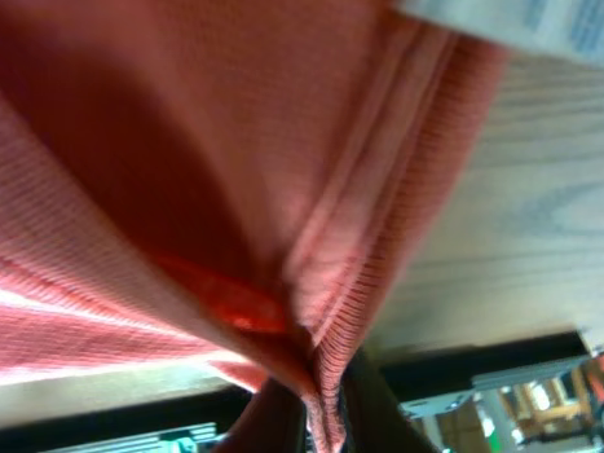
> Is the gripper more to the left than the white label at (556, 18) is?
yes
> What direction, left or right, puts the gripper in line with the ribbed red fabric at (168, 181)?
The ribbed red fabric at (168, 181) is positioned to the gripper's left.
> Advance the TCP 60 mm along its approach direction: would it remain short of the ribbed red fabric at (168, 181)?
no
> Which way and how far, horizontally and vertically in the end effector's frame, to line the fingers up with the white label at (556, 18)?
Aligning the claw with the white label at (556, 18) in gripper coordinates takes 60 mm right and 73 mm up.
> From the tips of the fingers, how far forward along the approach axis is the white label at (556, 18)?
The forward distance from the fingertips along the gripper's pointing direction to the white label at (556, 18) is 46 mm.
